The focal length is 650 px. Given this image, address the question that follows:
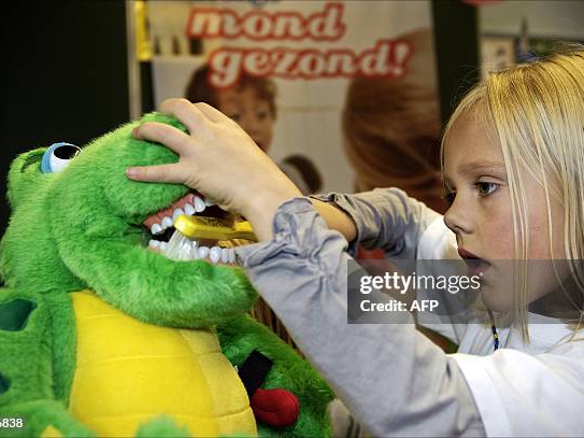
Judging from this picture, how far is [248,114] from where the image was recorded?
2.25 metres

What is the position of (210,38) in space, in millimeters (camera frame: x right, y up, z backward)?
(-281, 620, -2233)

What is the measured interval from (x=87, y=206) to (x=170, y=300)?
11cm

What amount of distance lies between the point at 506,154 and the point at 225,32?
172 cm

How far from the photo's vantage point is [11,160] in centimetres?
68

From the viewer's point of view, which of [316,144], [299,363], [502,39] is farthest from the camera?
[502,39]

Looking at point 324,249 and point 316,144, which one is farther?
point 316,144

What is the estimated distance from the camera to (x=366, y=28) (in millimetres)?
2334

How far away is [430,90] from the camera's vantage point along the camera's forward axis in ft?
8.03

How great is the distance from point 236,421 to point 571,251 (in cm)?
38

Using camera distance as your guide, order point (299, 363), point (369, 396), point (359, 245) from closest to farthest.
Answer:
point (369, 396), point (299, 363), point (359, 245)

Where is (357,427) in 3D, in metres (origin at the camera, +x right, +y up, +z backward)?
(0.09, -0.28, -0.86)

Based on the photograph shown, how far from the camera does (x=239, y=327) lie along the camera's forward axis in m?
0.67

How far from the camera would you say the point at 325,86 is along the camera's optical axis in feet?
7.65

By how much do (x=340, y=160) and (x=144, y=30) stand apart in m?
0.80

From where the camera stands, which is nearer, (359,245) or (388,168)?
(359,245)

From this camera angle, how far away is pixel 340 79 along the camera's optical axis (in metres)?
2.36

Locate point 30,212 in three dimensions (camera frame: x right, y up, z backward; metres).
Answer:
(-0.23, 0.01, -0.57)

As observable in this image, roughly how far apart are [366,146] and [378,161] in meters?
0.07

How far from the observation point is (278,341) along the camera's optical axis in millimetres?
691

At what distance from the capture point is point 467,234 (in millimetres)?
712

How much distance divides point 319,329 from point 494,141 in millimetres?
308

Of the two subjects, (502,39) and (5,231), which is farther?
(502,39)
